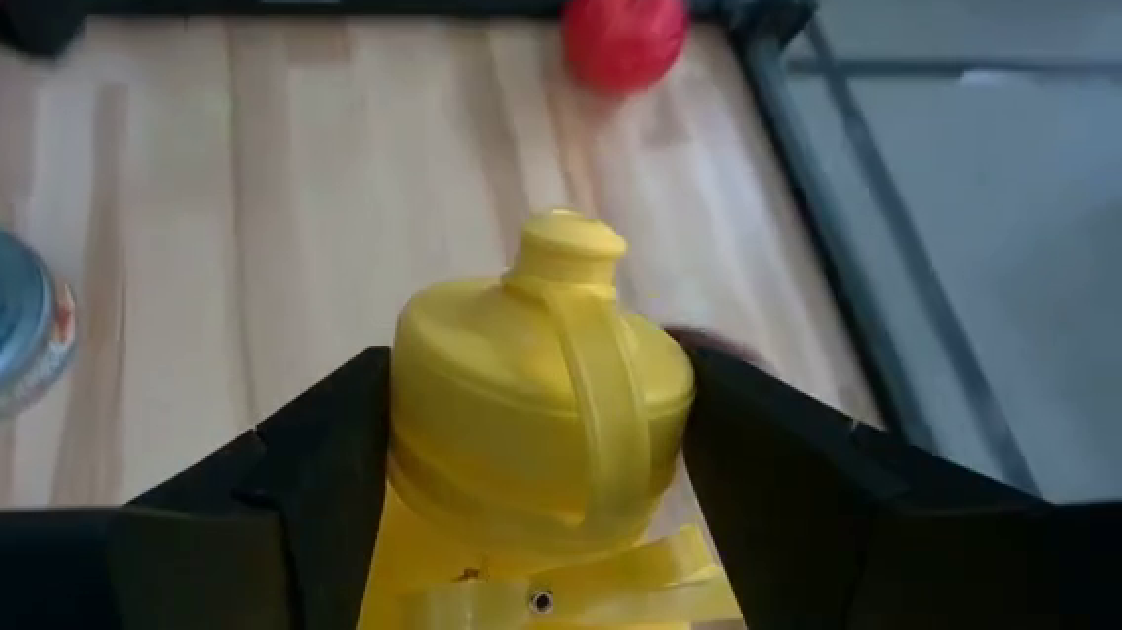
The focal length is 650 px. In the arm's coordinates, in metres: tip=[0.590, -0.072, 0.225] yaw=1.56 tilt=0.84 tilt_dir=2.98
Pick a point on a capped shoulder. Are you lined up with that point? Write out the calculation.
Capped shoulder: pixel (565, 257)
Spot straight below the gripper: (550, 381)
Error right in the image: about -0.004 m
Error up in the image: about 0.011 m
Image right, in the arm's axes = (cos(yaw), sin(yaw)) = (cos(1.56), sin(1.56)) = (0.011, 1.000)
Image up, in the arm's axes = (-sin(yaw), cos(yaw)) = (-1.000, 0.011)
Move = error right * image right + error up * image up = -0.004 * (0.011, 1.000) + 0.011 * (-1.000, 0.011) = (-0.011, -0.004) m
New position = tip + move = (0.590, -0.072) + (-0.011, -0.004) = (0.579, -0.076) m
Length of the move = sqrt((-0.011)^2 + (-0.004)^2) = 0.012 m
Lined up (within 0.02 m)? 0.012 < 0.02, so yes
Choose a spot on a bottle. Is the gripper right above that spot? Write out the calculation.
Bottle: pixel (540, 395)
Spot straight below the gripper: (550, 381)
Error right in the image: about -0.008 m
Error up in the image: about -0.009 m
Image right, in the arm's axes = (cos(yaw), sin(yaw)) = (cos(1.56), sin(1.56)) = (0.011, 1.000)
Image up, in the arm's axes = (-sin(yaw), cos(yaw)) = (-1.000, 0.011)
Move = error right * image right + error up * image up = -0.008 * (0.011, 1.000) + (-0.009) * (-1.000, 0.011) = (0.009, -0.008) m
New position = tip + move = (0.590, -0.072) + (0.009, -0.008) = (0.599, -0.080) m
Length of the move = sqrt(0.009^2 + (-0.008)^2) = 0.012 m
Lined up (within 0.02 m)? 0.012 < 0.02, so yes
